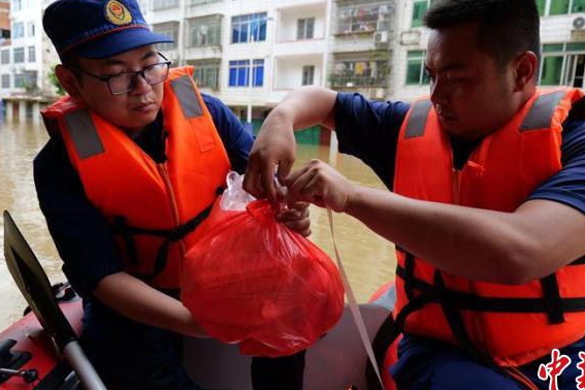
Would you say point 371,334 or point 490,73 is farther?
point 371,334

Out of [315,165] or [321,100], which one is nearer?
[315,165]

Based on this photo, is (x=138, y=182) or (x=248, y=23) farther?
(x=248, y=23)

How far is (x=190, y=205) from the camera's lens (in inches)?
62.4

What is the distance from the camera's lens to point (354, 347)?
1855mm

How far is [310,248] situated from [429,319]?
1.59 feet

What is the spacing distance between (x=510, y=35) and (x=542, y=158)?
365mm

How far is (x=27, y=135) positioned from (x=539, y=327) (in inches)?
842

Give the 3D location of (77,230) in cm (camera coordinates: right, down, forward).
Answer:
(-70, 12, 140)

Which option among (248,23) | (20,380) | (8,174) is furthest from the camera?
(248,23)

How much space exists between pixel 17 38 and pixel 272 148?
47436mm

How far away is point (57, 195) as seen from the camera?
57.0 inches

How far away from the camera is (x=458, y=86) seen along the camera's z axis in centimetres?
123

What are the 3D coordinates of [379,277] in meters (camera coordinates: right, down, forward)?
(0.92, 0.87, 4.45)

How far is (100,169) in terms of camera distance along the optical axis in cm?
147

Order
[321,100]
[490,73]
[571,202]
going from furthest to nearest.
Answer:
1. [321,100]
2. [490,73]
3. [571,202]

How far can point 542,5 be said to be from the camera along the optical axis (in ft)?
45.8

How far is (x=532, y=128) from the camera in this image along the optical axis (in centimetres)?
122

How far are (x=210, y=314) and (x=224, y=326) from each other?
53 mm

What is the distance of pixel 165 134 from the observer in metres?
1.65

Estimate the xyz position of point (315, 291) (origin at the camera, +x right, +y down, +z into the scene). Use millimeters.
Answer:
(66, 279, 1223)

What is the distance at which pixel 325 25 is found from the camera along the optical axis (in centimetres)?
1944

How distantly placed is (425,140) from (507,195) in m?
0.34
